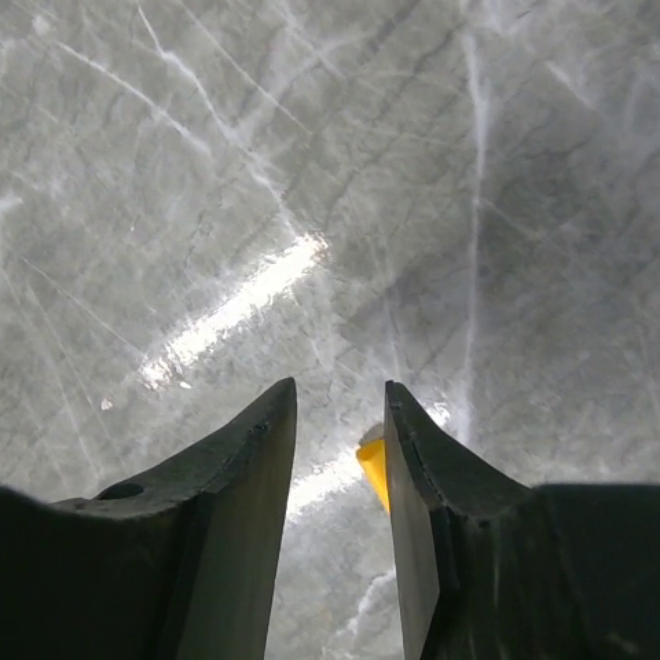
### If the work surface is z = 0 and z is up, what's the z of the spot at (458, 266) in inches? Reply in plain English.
Its height is 0.0 inches.

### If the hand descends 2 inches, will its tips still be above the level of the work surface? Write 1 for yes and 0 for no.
0

